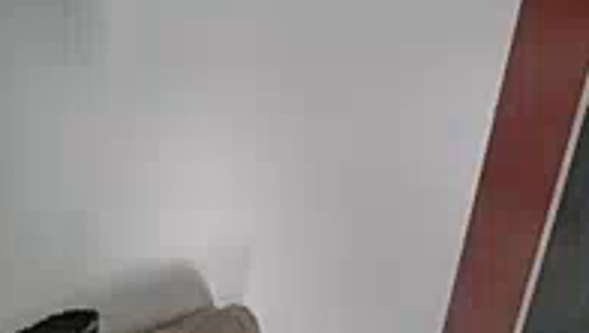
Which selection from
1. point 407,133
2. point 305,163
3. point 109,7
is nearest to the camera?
point 109,7

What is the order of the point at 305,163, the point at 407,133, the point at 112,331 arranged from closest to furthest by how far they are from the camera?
1. the point at 112,331
2. the point at 305,163
3. the point at 407,133

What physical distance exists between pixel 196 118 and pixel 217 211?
0.053m

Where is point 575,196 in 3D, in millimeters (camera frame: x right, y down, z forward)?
(1450, 156, 3228)

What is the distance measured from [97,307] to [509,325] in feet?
10.736

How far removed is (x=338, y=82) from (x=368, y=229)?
0.384 feet

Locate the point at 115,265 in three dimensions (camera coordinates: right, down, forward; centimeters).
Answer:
(-7.6, 4.3, 29.4)

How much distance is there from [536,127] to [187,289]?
8.282 ft

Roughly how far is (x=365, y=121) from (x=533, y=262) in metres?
3.043

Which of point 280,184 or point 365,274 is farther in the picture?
point 365,274

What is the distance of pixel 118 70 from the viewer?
258 mm

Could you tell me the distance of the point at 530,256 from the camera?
310.6 cm

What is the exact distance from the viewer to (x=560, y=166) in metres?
2.948

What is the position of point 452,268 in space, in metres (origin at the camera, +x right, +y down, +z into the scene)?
(0.133, 0.085, 0.537)

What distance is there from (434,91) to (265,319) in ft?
0.583

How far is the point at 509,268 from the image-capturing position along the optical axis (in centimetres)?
296.8

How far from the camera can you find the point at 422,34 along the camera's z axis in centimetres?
38.6

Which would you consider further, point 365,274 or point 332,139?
point 365,274

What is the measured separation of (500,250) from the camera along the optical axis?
281.3cm

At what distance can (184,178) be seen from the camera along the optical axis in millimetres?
301

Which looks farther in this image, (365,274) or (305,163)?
(365,274)

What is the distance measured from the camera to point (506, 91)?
230.9 cm

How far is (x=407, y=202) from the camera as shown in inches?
17.55
